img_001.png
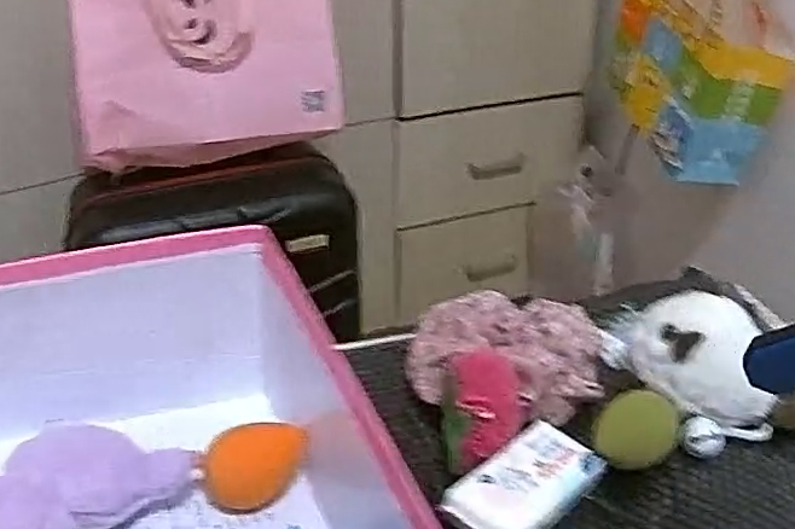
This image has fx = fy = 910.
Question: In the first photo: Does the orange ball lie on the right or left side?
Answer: left

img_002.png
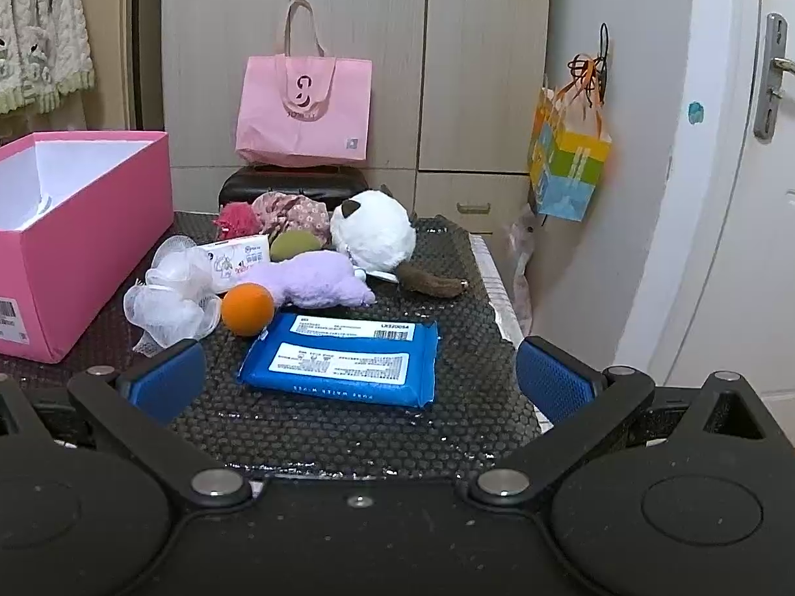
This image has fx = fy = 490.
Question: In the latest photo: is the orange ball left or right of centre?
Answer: left

